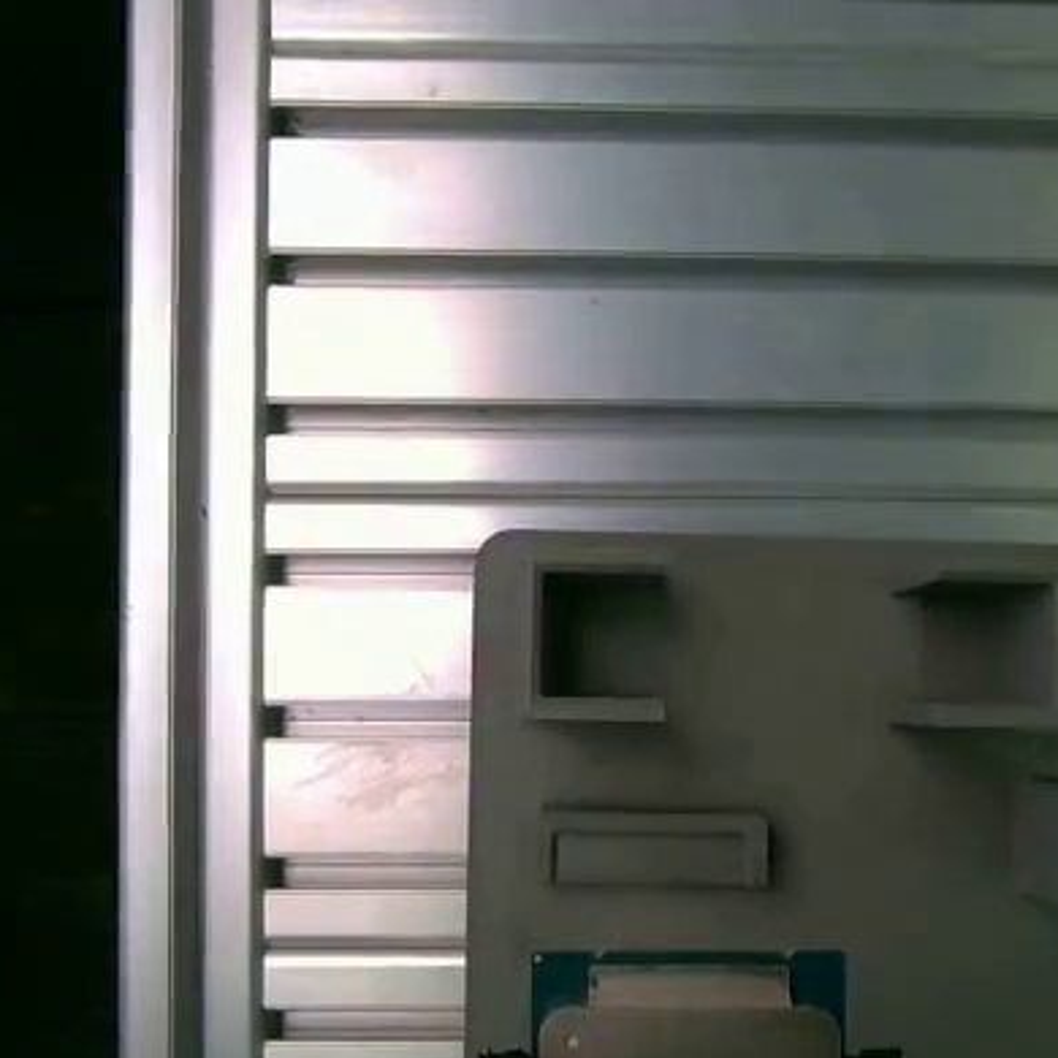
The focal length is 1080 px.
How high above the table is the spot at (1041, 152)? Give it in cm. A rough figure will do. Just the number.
0
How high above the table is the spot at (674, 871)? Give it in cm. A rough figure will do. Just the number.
2
